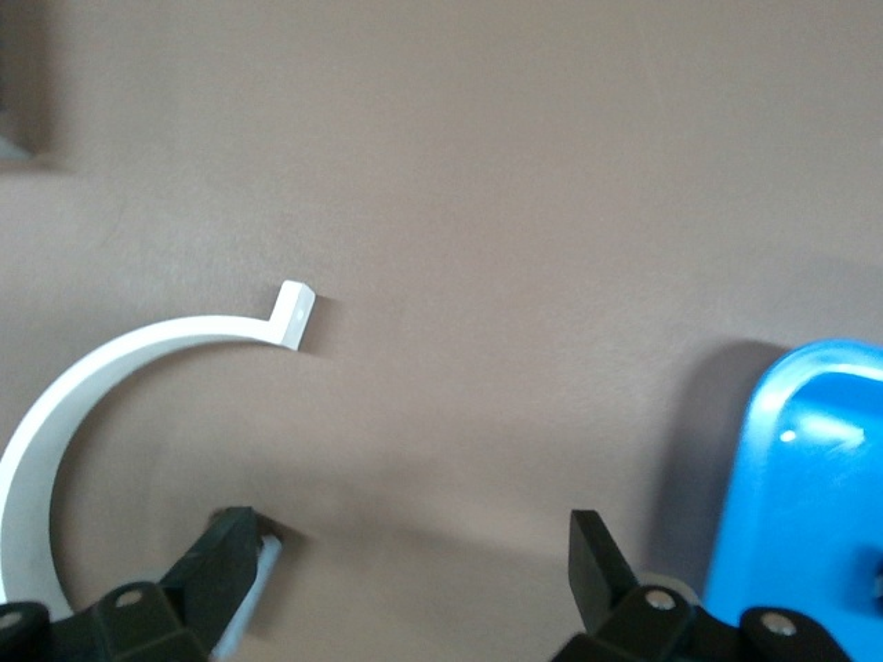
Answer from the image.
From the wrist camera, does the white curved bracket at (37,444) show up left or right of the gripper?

Left.

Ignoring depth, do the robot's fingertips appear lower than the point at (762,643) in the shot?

No.

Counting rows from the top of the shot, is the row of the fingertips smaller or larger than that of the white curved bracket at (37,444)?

Larger.

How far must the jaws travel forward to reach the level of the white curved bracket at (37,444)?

Around 1.5 in.

